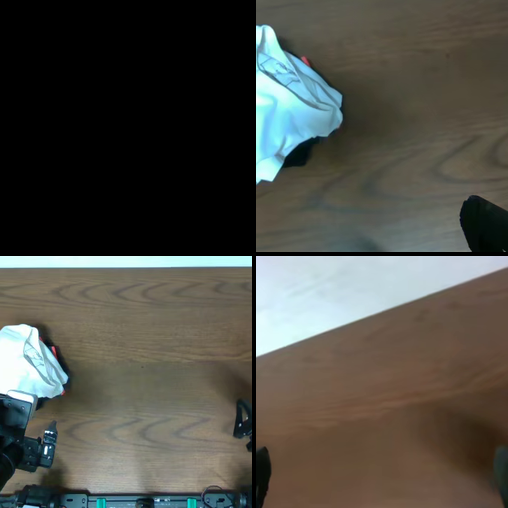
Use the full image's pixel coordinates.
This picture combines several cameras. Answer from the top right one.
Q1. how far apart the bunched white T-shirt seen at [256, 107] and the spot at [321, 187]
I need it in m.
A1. 0.172 m.

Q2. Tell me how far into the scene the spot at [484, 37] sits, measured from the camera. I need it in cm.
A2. 50.1 cm.

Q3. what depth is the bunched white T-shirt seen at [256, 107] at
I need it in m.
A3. 0.295 m.

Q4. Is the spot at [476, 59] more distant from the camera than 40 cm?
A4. Yep.

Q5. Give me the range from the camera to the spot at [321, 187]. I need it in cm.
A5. 39.5 cm.

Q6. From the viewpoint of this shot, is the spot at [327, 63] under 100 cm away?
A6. Yep.

